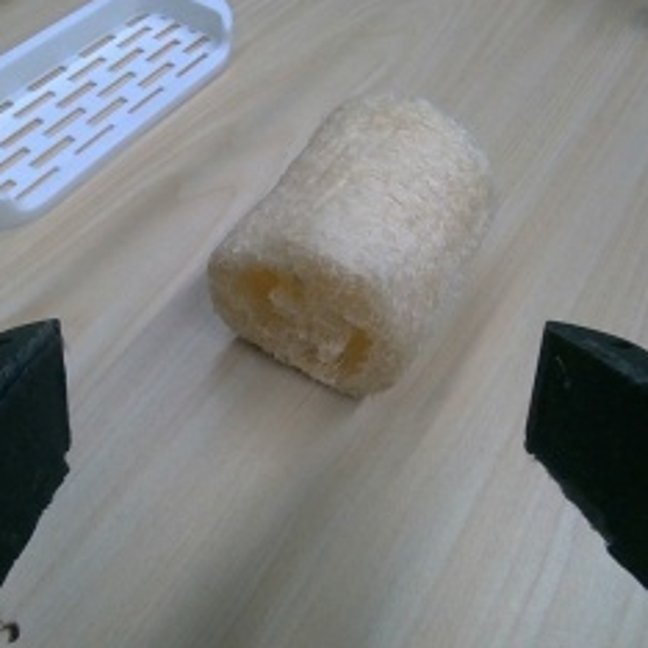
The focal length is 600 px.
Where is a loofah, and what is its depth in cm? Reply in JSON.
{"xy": [358, 247], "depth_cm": 14.5}
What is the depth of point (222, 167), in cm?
24.4
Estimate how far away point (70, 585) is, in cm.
15.8
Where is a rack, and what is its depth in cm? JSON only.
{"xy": [62, 101], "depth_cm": 26.0}
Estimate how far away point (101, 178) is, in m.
0.237
